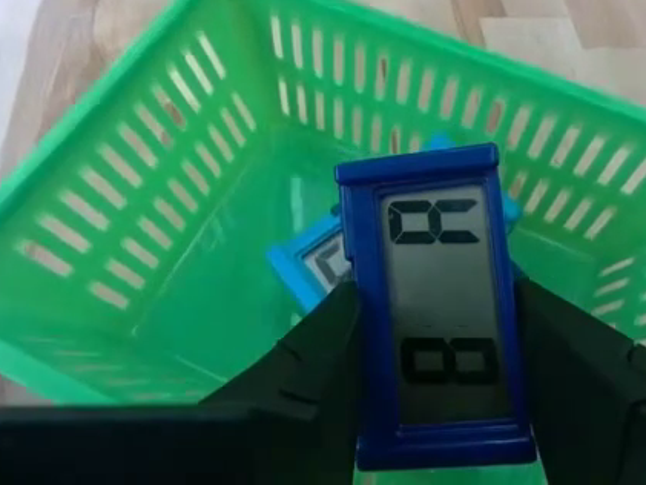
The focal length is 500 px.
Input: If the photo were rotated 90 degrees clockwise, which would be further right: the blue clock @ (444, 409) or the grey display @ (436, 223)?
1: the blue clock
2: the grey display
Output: 2
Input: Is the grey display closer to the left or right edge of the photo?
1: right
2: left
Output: 1
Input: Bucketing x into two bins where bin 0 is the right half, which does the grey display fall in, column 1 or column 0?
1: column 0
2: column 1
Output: 1
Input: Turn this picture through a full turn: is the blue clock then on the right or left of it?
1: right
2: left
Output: 1
